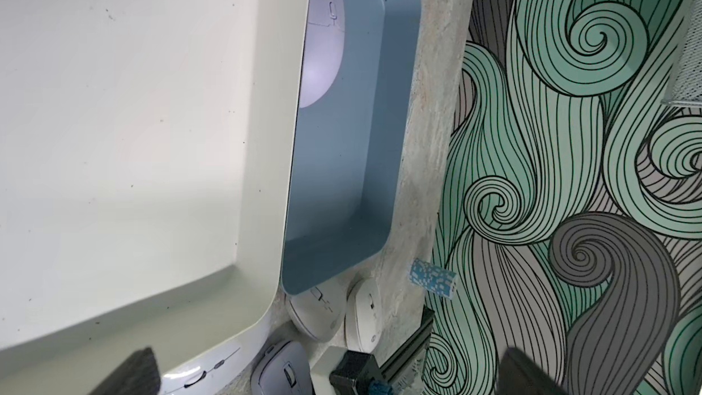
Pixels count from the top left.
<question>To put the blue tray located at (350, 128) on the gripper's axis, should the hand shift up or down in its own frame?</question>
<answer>Down</answer>
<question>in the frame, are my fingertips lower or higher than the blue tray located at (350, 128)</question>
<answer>Lower</answer>
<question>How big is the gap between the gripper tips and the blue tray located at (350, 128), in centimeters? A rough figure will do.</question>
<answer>Roughly 32 centimetres</answer>
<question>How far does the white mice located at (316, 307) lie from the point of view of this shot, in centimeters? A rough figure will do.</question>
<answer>Roughly 38 centimetres</answer>
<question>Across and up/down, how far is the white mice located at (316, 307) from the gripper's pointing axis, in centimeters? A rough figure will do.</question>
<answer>Left: 1 centimetre, then down: 21 centimetres</answer>
